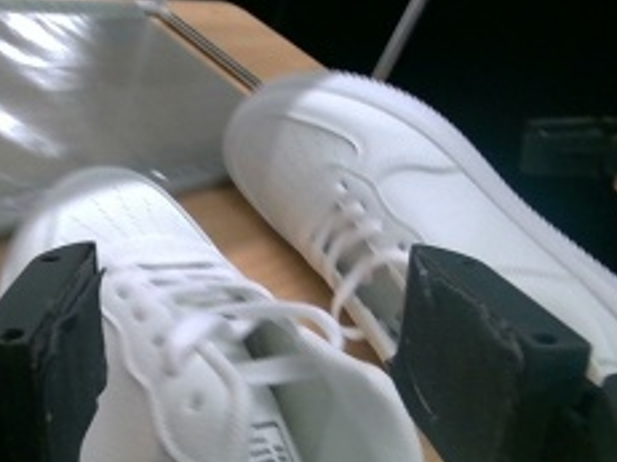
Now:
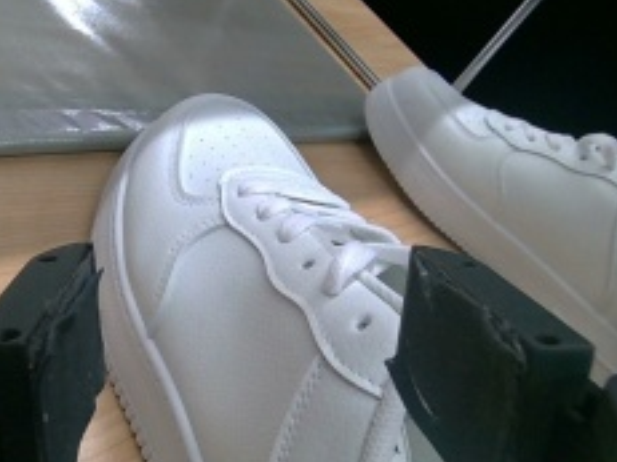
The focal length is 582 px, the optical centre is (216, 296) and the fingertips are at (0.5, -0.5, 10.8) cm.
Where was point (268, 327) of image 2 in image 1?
[123, 413]
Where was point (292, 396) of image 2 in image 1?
out of view
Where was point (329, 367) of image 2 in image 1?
[168, 455]
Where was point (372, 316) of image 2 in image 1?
[203, 394]
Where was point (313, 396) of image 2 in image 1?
out of view
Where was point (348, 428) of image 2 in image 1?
out of view
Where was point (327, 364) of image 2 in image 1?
[166, 452]
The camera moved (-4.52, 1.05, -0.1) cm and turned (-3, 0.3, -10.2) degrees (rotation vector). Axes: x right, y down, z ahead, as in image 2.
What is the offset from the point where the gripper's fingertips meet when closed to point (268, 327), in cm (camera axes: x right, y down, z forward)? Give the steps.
In image 1: (123, 413)
Lens distortion: small
Corrected for the turn = (123, 413) rotated by (3, -0.3, 10.2) degrees = (104, 363)
Parallax in x = 104 - 268 = -164 px
Pixels from centre = 104 - 216 = -112 px
Depth = (focal length · move right - pixels from centre · move ahead) / parallax = (582 · (-4.52) - (-112) · (-0.1)) / (-164) = (-2630.64 - 11.2) / (-164) = -2641.84 / (-164) = 16.1 cm
Right of the camera = (x - centre x) · depth / focal length = (268 - 216) · 16.1 / 582 = 1.4 cm
Down from the camera = (y - centre y) · depth / focal length = (327 - 296) · 16.1 / 582 = 0.9 cm
From the fingertips = (right, down, depth) - fingertips = (1.4, 0.9, 16.1) - (0.5, -0.5, 10.8) = (0.9, 1.4, 5.3) cm
Between the fingers? no
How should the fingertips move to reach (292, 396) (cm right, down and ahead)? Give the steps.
In image 1: out of view, so can't triangulate
Depth ≈ 14.6 cm
Right of the camera = (x - centre x) · depth / focal length = (292 - 216) · 14.6 / 582 = 1.9 cm
Down from the camera = (y - centre y) · depth / focal length = (396 - 296) · 14.6 / 582 = 2.5 cm
From the fingertips = (right, down, depth) - fingertips = (1.9, 2.5, 14.6) - (0.5, -0.5, 10.8) = (1.4, 3.0, 3.8) cm
Between the fingers? no
